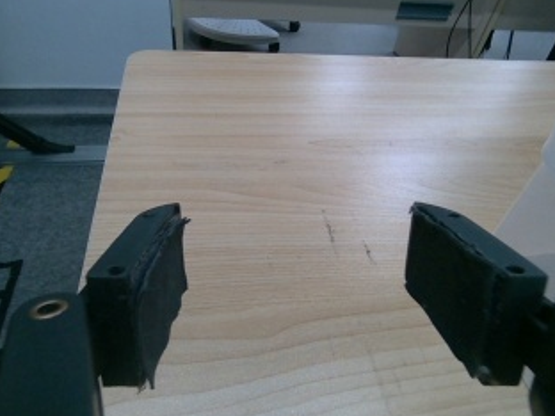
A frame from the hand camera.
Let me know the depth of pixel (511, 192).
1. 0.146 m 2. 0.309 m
2.
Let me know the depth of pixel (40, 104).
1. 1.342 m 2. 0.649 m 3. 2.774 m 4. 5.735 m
1.
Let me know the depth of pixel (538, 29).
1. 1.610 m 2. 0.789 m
1.
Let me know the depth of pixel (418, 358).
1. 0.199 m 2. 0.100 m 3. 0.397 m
1.
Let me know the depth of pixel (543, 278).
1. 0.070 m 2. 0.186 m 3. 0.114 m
1.
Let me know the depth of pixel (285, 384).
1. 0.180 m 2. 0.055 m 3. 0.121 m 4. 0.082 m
1.
